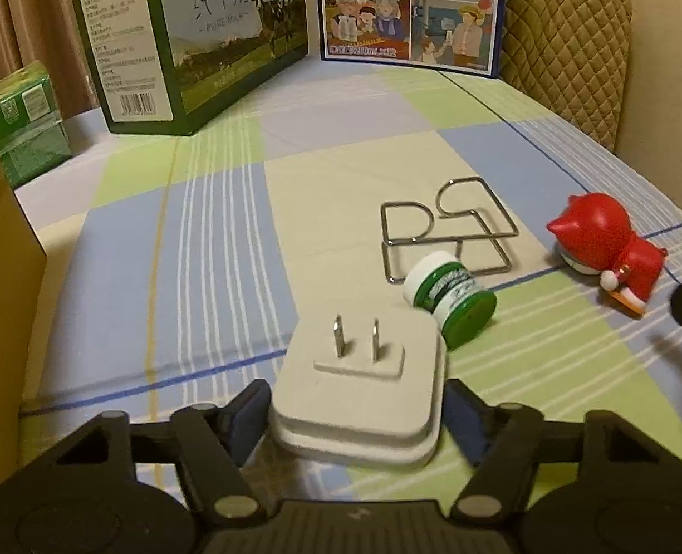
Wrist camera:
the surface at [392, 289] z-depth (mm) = 210
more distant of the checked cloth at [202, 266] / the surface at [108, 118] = surface at [108, 118]
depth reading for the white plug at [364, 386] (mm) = 135
